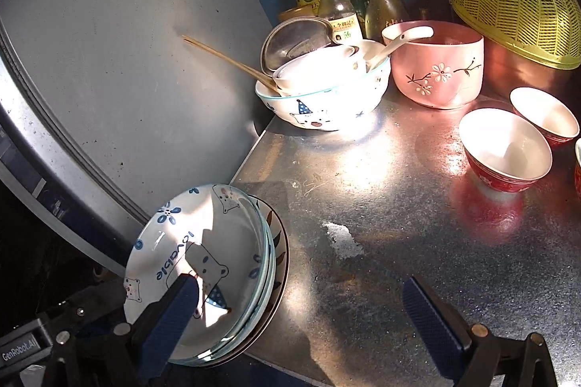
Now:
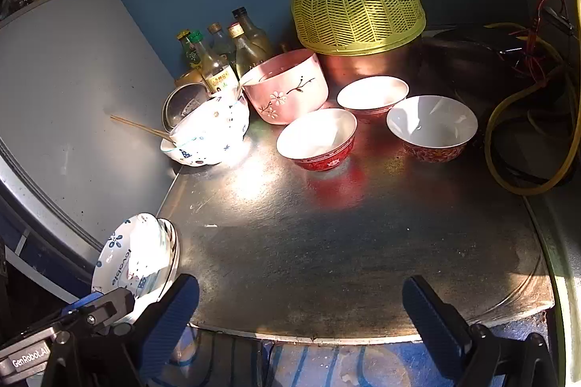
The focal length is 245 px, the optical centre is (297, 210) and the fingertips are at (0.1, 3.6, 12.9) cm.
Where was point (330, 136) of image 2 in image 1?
[501, 145]
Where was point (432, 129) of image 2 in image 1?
out of view
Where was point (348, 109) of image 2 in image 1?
[532, 124]
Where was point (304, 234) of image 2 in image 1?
[485, 276]
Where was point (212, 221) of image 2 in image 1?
[336, 217]
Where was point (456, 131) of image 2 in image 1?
out of view
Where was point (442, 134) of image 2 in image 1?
out of view
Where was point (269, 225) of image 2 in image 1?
[437, 251]
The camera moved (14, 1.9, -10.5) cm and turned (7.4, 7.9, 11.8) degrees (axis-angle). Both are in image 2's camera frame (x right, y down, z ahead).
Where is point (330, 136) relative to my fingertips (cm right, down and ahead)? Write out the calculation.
Match in image 1: (501, 145)
Lens distortion: too large to triangulate
Depth: about 34.3 cm
Right of the camera: about 4.8 cm
Down from the camera: about -10.9 cm
Offset = (right, down, depth) - fingertips = (4.8, -10.9, 34.3) - (0.1, 3.6, 12.9) = (4.7, -14.5, 21.4) cm
If I closed now, would that point be between the fingertips? no
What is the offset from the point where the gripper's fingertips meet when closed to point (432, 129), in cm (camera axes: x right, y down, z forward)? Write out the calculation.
Match in image 1: out of view, so can't triangulate
Depth: about 27.0 cm
Right of the camera: about 17.6 cm
Down from the camera: about -10.6 cm
Offset = (right, down, depth) - fingertips = (17.6, -10.6, 27.0) - (0.1, 3.6, 12.9) = (17.5, -14.2, 14.1) cm
If I closed now, would that point be between the fingertips? no
